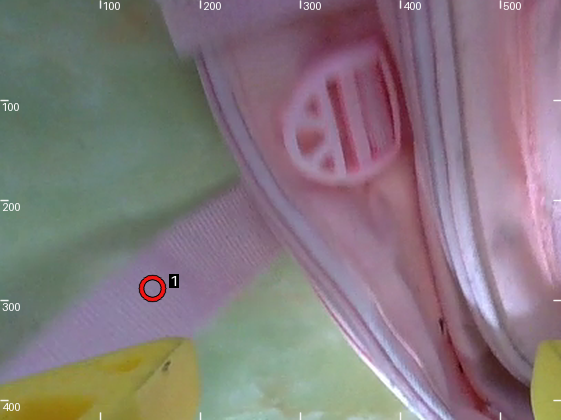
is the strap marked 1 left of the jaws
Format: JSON {"answer": true}
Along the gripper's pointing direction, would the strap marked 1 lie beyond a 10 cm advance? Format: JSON {"answer": false}
